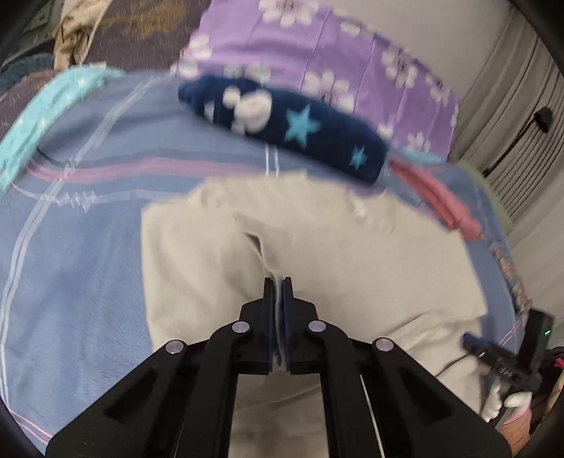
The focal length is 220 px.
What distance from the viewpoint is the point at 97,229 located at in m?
0.16

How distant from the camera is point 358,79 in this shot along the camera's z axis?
729mm

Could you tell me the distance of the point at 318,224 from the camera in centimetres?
22.6

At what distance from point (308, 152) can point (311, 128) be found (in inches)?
1.49

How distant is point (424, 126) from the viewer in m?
0.88

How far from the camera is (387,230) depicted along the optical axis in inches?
10.33

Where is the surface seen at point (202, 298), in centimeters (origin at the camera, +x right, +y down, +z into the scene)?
(-5.4, 4.8, 14.0)

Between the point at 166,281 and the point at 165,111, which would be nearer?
the point at 166,281

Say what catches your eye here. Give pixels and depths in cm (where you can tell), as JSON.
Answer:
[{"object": "teal cloth", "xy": [46, 116]}, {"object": "beige T-shirt", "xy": [352, 254], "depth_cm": 21.4}, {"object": "navy star-patterned fleece", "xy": [282, 123], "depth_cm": 29.3}]

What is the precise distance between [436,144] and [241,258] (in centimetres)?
131.0

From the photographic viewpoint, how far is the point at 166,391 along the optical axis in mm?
43

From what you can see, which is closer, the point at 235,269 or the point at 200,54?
the point at 235,269

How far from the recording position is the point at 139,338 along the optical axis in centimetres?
11.8

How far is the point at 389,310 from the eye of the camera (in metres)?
0.18

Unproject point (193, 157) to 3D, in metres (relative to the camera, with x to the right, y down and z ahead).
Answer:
(-0.109, -0.091, 0.249)

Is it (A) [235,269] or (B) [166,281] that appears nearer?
(B) [166,281]

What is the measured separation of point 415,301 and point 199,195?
261 mm

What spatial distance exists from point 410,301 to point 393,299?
30mm
